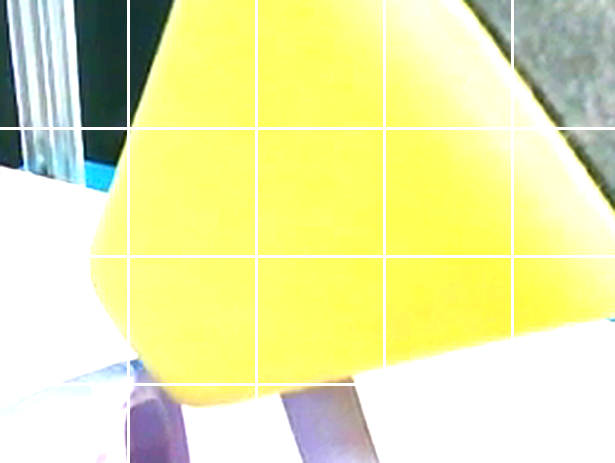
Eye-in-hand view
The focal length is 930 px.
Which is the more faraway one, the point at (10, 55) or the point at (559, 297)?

point at (10, 55)

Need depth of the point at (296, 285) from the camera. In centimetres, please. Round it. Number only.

6

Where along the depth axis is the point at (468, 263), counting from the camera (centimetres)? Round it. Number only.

5

